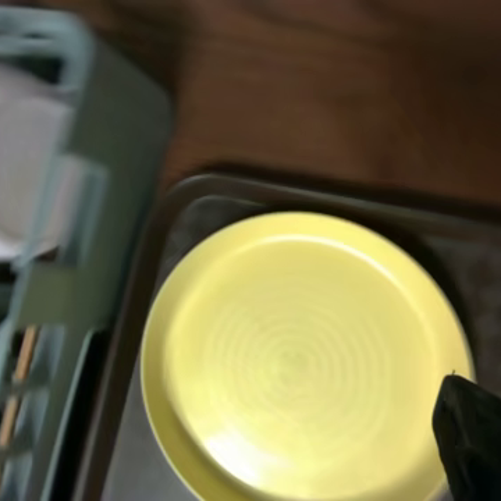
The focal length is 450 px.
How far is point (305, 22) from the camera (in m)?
0.288
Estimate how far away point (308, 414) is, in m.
0.263
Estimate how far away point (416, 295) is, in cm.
23.5
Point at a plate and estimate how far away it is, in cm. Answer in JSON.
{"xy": [304, 341], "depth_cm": 26.6}
